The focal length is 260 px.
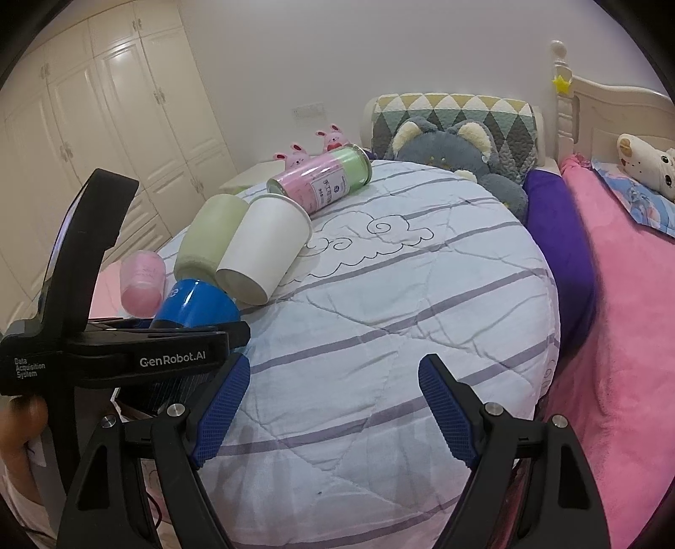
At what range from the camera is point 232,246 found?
0.21m

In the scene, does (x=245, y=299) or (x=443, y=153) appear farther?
(x=443, y=153)

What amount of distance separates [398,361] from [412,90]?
46.68 inches

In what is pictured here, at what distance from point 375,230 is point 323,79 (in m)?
1.27

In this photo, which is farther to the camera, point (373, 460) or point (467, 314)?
point (467, 314)

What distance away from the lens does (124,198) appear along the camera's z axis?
0.300ft

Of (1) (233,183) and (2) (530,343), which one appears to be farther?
(1) (233,183)

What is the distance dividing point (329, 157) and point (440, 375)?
29.9 centimetres

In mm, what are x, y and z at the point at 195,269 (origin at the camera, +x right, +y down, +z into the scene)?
(-128, -18, 220)

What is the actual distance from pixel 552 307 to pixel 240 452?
0.25 metres

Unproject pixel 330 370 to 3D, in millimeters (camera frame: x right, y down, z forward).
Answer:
(-2, 51, 159)

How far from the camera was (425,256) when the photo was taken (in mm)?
215

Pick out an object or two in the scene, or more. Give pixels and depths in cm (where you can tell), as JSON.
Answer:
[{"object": "canister", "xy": [198, 304], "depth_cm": 16.0}, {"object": "pink bed", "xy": [625, 296]}]

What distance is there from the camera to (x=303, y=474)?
0.11 meters

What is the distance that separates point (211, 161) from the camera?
68.38 inches

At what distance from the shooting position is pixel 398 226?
0.26m

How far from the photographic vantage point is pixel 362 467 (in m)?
0.11

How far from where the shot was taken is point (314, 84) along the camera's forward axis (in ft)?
3.49
